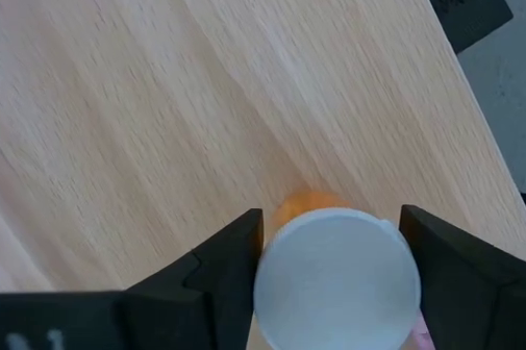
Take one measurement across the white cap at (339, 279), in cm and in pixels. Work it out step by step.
Physical size: about 4.0 cm
Endpoints: (255, 279), (419, 279)
Apparent size = 419 - 255 = 164 px
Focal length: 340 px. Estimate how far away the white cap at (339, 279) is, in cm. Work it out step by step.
Depth = focal length * physical size / apparent size = 340 * 4.0 / 164 = 8.3 cm
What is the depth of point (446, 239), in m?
0.079
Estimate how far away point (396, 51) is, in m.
0.140
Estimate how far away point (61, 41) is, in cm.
13.6
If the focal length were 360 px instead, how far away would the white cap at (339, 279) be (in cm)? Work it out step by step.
Depth = focal length * physical size / apparent size = 360 * 4.0 / 164 = 8.8 cm
